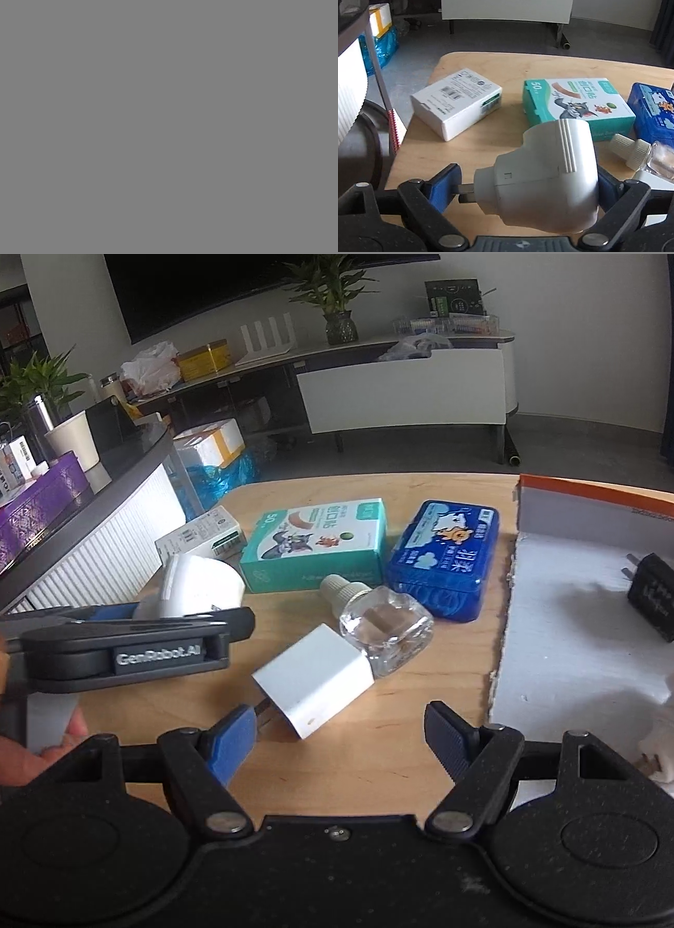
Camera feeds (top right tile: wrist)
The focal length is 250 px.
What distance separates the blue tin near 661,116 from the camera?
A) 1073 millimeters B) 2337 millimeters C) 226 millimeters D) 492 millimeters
C
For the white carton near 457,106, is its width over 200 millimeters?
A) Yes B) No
B
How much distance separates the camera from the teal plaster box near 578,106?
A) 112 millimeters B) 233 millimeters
B
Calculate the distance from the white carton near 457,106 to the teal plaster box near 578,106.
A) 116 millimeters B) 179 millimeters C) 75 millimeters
A
